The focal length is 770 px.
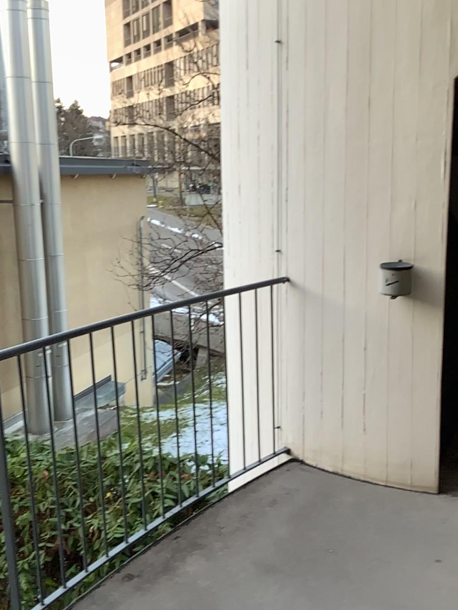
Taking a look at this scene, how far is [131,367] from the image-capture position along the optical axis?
3271mm

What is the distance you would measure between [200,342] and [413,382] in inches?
41.9

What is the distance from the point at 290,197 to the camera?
3969mm

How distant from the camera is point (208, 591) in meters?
2.92

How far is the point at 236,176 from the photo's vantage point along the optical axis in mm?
4281

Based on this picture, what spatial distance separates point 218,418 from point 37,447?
1.17 meters

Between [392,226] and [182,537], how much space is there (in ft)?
5.69

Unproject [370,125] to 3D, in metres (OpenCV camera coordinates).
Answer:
(0.67, -0.85, 3.62)

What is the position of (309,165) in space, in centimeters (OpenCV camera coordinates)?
(40, -71, 386)

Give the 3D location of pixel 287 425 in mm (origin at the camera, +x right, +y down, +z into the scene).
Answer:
(323, 667, 4222)

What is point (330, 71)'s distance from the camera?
3695 mm

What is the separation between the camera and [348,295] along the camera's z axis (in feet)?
12.6

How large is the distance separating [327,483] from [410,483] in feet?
1.38

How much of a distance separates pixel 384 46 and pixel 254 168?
3.16 feet

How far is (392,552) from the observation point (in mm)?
3187

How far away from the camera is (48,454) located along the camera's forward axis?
2.82 metres

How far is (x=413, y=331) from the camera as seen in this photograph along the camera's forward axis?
12.1ft

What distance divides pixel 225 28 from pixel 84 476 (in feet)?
8.97
